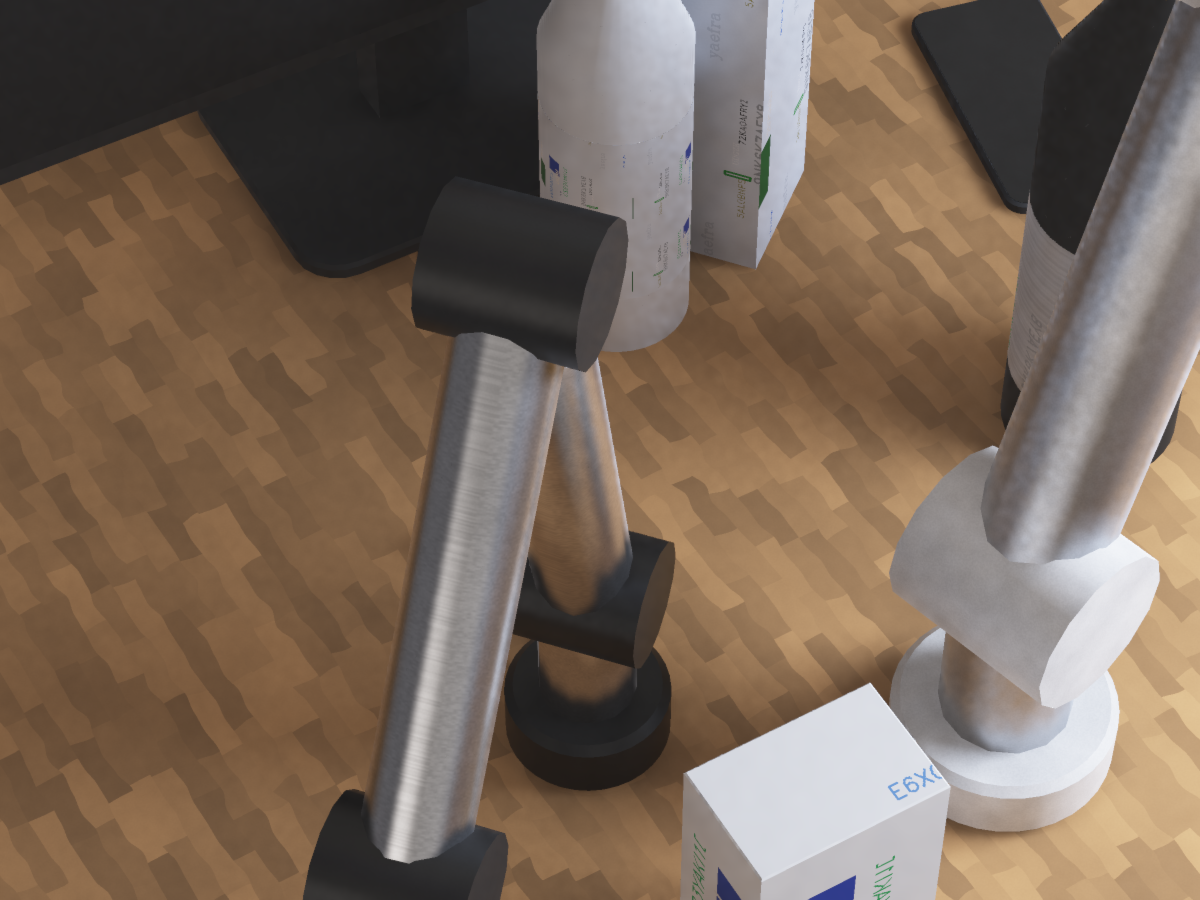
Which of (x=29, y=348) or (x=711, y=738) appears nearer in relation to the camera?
(x=711, y=738)

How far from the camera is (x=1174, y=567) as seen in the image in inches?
64.36

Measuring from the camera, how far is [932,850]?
1.399 metres

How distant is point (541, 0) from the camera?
6.158ft

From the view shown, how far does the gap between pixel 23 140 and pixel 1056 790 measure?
0.606m

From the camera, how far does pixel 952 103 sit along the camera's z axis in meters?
1.831

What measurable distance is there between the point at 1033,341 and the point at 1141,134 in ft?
0.984

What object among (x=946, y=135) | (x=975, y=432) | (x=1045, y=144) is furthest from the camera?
(x=946, y=135)

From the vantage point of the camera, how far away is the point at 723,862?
1.372 meters

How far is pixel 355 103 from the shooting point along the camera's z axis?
71.88 inches

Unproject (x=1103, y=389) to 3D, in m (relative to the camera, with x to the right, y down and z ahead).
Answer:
(0.206, -0.025, 1.378)

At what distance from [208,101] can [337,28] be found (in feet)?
0.252

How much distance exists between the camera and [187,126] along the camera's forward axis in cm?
182.9

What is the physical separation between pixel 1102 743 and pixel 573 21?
41.4 centimetres

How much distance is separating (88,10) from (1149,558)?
23.10 inches

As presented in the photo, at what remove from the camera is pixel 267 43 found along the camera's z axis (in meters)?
1.722

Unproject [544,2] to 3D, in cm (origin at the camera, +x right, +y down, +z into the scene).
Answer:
(-3.1, -25.0, 187.6)

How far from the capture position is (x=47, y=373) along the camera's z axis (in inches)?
67.58

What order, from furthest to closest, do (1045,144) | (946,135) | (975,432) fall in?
(946,135), (975,432), (1045,144)

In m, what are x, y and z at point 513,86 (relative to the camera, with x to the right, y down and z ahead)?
(-0.047, -0.198, 1.834)

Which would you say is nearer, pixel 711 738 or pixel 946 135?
pixel 711 738

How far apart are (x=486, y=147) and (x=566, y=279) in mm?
609
